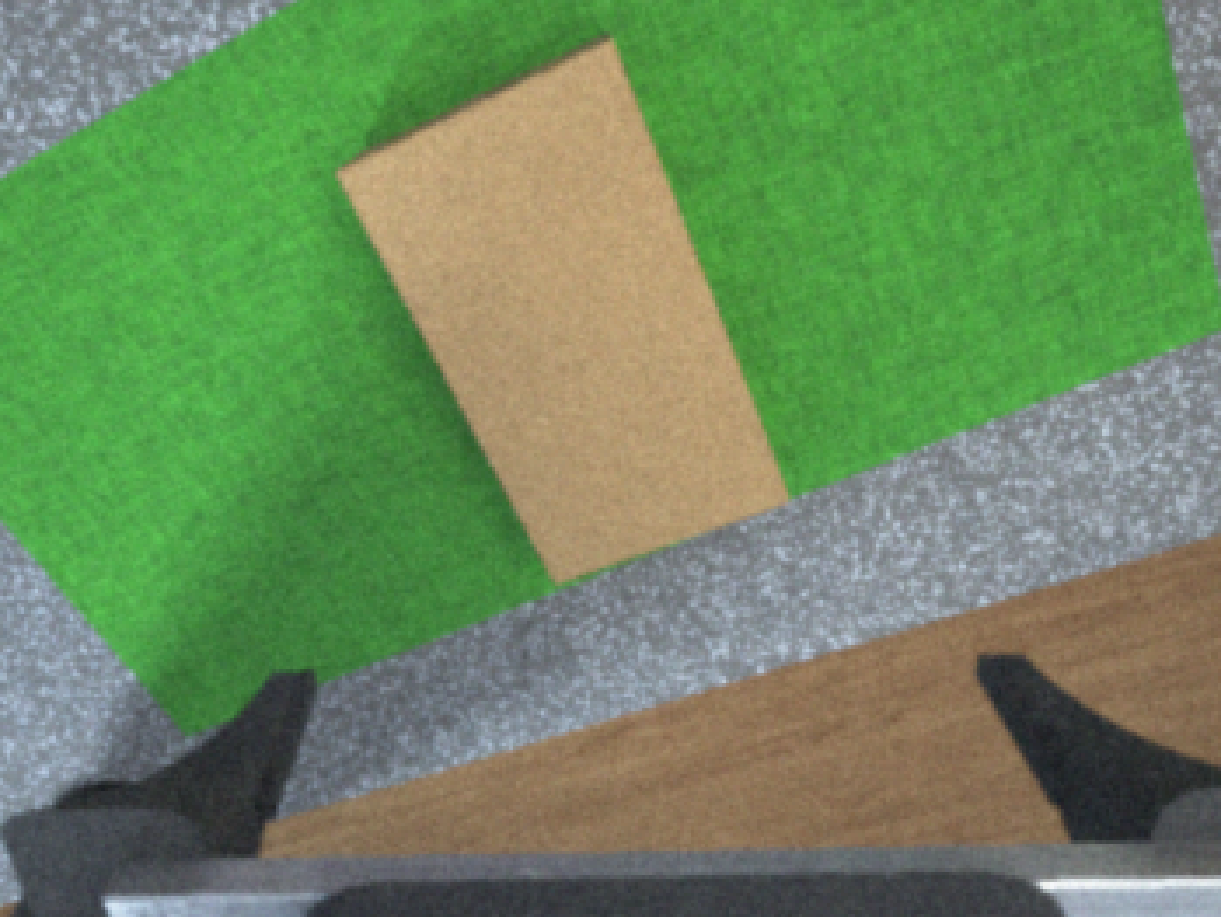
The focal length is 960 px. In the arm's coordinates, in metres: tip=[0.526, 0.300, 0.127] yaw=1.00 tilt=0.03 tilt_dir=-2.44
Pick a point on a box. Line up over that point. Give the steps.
Box: at (570, 312)
Spot straight below the gripper: (618, 344)
Error right in the picture: about -0.014 m
Error up in the picture: about 0.011 m
Picture right, in the arm's axes = (cos(yaw), sin(yaw)) = (cos(1.00), sin(1.00)) = (0.540, 0.841)
Picture up, in the arm's axes = (-sin(yaw), cos(yaw)) = (-0.841, 0.540)
Move = error right * picture right + error up * picture up = -0.014 * (0.540, 0.841) + 0.011 * (-0.841, 0.540) = (-0.017, -0.006) m
Target = tip + move = (0.526, 0.300) + (-0.017, -0.006) = (0.509, 0.294) m
Length of the move = sqrt((-0.017)^2 + (-0.006)^2) = 0.018 m
Lined up before the move (within 0.02 m)? 0.018 < 0.02, so yes
